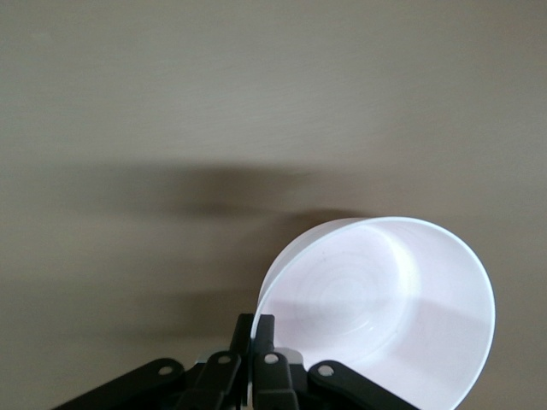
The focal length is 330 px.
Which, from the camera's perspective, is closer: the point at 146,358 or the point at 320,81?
the point at 320,81

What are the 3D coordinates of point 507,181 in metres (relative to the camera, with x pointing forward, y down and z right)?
(0.203, -0.017, 0.143)

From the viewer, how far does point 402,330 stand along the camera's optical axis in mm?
185

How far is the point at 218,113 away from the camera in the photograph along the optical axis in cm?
18.3

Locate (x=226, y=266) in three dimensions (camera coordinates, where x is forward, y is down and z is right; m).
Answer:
(0.200, 0.035, -0.030)

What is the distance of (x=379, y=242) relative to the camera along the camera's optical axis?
18.3 centimetres

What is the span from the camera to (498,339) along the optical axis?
0.735 feet

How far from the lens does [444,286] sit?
16.6 centimetres

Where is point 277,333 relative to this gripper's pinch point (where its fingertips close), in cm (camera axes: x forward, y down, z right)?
(2.0, 0.8, 1.1)

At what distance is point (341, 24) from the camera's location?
0.588ft

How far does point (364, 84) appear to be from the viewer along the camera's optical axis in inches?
7.32

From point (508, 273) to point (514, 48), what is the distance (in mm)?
138

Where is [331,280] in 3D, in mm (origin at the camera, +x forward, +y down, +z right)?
(186, 40, 31)

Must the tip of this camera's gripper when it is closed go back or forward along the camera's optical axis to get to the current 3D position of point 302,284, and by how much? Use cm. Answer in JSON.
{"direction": "forward", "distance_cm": 2.1}

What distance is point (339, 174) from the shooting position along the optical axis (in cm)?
19.4

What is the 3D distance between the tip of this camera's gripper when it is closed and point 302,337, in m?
0.038

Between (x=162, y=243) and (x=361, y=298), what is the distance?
0.119m

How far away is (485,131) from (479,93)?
0.073 ft

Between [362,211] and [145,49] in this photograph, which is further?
[362,211]

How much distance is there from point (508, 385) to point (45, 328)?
308 mm

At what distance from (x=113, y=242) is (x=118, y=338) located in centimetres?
6.2

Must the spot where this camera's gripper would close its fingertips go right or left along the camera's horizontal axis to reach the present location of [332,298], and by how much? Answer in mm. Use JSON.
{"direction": "right", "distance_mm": 42}

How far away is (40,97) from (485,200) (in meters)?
0.263

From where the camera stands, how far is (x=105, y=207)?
0.188 meters
